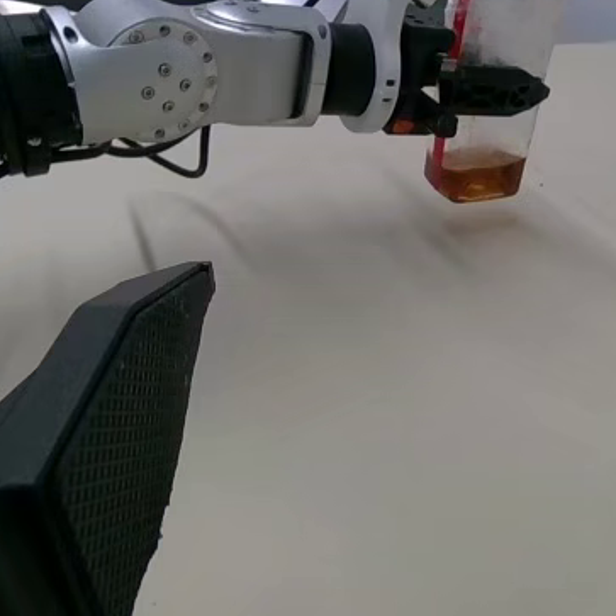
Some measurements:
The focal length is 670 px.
If this photo were printed on thin paper and viewed from the front, which side would the drink located at 472,175 be on, left or right?

Right

If this photo were rotated a quarter turn anticlockwise, which part would the bottle located at 503,11 end up in, bottom or top?

Top

Swinging the camera to the left, is the bottle located at 503,11 lost from view earlier or later than the middle of the current shot?

Earlier

